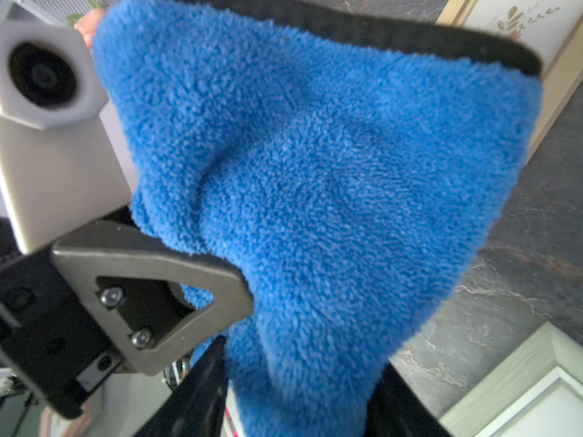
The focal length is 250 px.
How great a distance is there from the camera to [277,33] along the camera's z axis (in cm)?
6.1

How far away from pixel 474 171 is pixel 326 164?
0.114ft

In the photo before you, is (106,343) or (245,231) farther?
(106,343)

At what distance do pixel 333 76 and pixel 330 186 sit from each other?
2.6 centimetres

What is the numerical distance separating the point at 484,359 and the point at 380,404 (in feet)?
0.639

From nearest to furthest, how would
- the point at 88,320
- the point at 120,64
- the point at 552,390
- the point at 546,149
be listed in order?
the point at 120,64, the point at 88,320, the point at 552,390, the point at 546,149

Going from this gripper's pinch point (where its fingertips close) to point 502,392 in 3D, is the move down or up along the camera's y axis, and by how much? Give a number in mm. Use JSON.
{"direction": "down", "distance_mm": 68}

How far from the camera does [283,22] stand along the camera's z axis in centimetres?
6.1

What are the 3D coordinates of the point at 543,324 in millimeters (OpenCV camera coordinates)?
(180, 71, 179)

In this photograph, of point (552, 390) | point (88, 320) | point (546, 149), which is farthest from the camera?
point (546, 149)

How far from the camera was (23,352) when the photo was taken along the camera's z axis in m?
0.084

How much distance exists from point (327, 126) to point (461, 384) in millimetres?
234

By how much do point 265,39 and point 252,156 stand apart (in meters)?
0.027

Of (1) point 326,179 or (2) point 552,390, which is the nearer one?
(1) point 326,179

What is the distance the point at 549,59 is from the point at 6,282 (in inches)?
14.77

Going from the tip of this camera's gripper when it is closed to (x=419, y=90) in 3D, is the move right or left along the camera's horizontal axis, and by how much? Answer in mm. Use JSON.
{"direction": "right", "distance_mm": 27}

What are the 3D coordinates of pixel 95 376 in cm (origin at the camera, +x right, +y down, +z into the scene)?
(-8.7, 6.5, 10.7)

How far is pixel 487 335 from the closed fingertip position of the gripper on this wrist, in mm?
185

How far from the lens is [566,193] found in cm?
19.1

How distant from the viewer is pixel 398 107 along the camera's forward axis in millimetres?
61

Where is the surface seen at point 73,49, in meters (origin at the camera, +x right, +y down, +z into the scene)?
(-0.077, -0.055, 0.084)

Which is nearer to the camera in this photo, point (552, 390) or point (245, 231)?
point (245, 231)

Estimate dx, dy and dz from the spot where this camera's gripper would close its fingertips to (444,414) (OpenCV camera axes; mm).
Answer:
(119, 97, 104)

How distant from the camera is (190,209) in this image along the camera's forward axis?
0.065m

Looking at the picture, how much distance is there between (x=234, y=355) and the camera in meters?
0.073

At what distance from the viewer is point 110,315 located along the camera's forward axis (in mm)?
93

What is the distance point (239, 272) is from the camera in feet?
0.215
